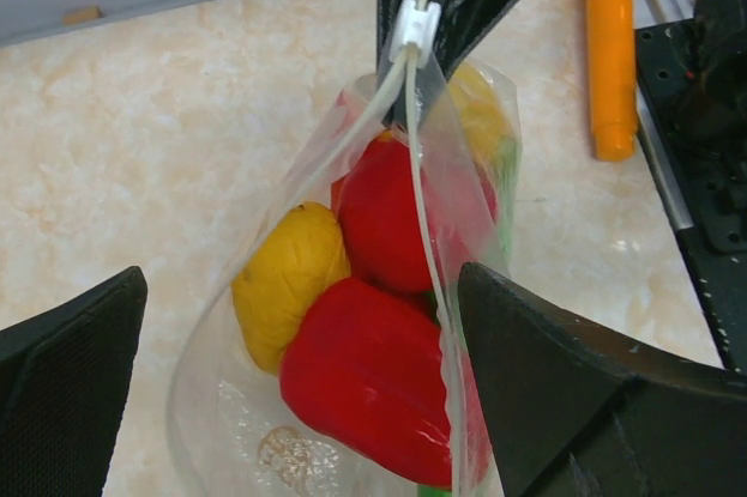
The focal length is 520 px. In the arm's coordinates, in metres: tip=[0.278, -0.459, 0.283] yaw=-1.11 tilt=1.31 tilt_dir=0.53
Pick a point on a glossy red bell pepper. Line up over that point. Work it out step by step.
Glossy red bell pepper: at (372, 328)
Going straight down, the gripper lands at: (348, 329)
Gap right in the picture ≈ 0.009 m
Gap up in the picture ≈ 0.000 m
Picture right, in the arm's axes = (cos(yaw), sin(yaw)) = (cos(-1.11), sin(-1.11)) = (0.445, -0.896)
Picture up, in the arm's axes = (-sin(yaw), cos(yaw)) = (0.896, 0.445)
Move = gap right × picture right + gap up × picture up = 0.009 × (0.445, -0.896) + 0.000 × (0.896, 0.445) = (0.004, -0.008) m
New position = tip + move = (0.278, -0.459) + (0.004, -0.008) = (0.282, -0.467) m
Length of the move = √(0.004² + (-0.008)²) = 0.009 m
Lined up before moving (within 0.02 m)? 0.009 < 0.02, so yes
